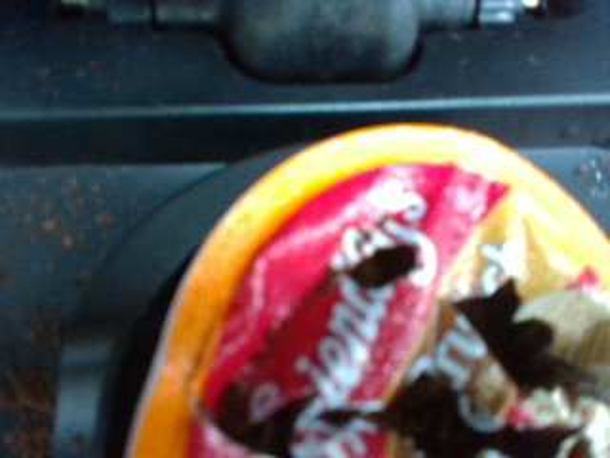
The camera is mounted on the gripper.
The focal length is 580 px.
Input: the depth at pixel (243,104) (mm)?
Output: About 64 millimeters.
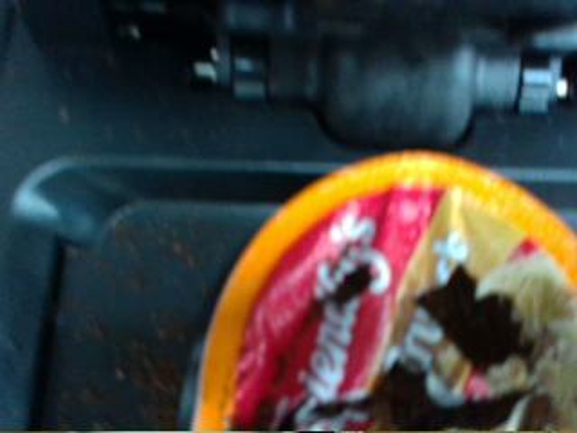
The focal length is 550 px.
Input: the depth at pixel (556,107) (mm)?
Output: About 85 millimeters.
